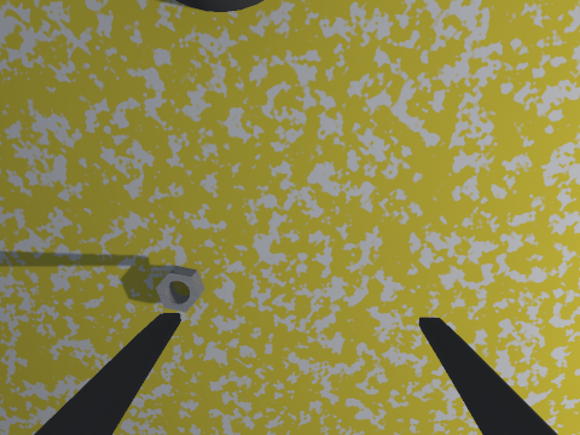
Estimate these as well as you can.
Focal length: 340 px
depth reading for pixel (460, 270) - 7 inches
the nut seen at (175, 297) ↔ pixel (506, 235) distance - 7 inches
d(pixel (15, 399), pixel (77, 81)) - 7 inches
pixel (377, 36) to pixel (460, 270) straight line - 5 inches
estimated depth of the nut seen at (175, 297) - 7 inches
